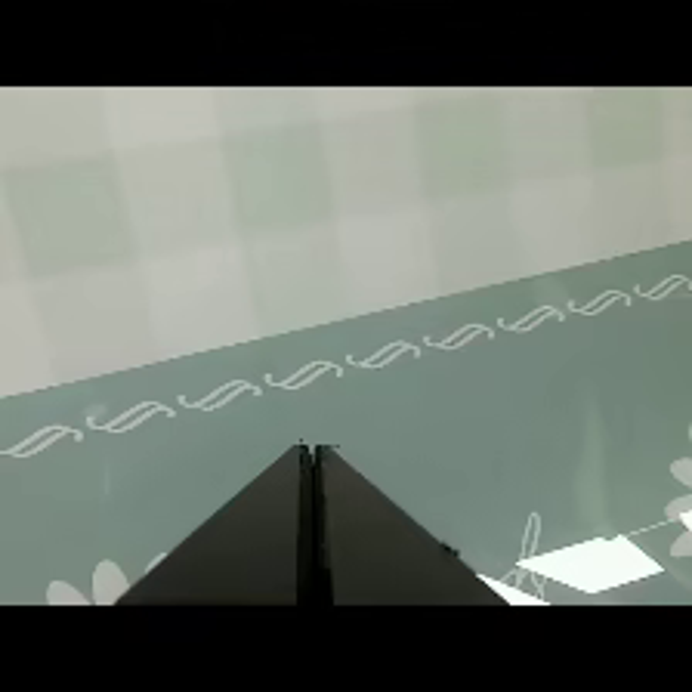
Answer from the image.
Q1. Please compute the straight-line distance between the spot at pixel (502, 196) and the spot at pixel (421, 152). (in cm)
A1. Estimated: 4.0cm.

Q2. Please compute the straight-line distance between the spot at pixel (156, 146) and the spot at pixel (47, 573). (in cm)
A2. Estimated: 16.5cm.

Q3. Please compute the straight-line distance between the spot at pixel (613, 520) and the spot at pixel (267, 396). (in cm)
A3. Estimated: 18.1cm.

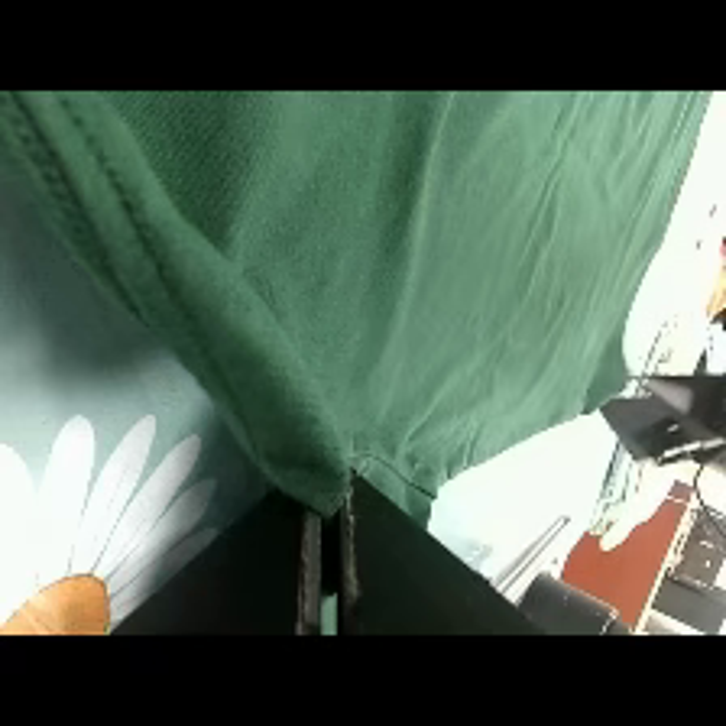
Q4. Please compute the straight-line distance between the spot at pixel (260, 150) and the spot at pixel (43, 426). (in cm)
A4. Estimated: 8.0cm.

Q5. Please compute the straight-line distance between the spot at pixel (319, 199) and the spot at pixel (435, 247). (in cm)
A5. Estimated: 8.7cm.

Q6. Please compute the straight-line distance between the spot at pixel (328, 280) and the spot at pixel (487, 128). (in cm)
A6. Estimated: 10.3cm.

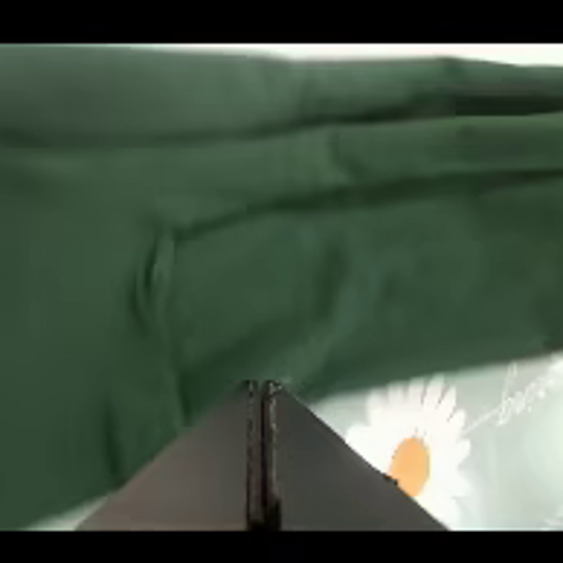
Q7. Please compute the straight-line distance between the spot at pixel (407, 79) and the spot at pixel (210, 390). (in cm)
A7. Estimated: 20.8cm.

Q8. Please compute the straight-line distance between the spot at pixel (529, 253) and the spot at pixel (326, 181). (in cm)
A8. Estimated: 19.4cm.

Q9. Please compute the straight-line distance between the spot at pixel (245, 76) and the spot at pixel (97, 158). (in cm)
A9. Estimated: 8.4cm.

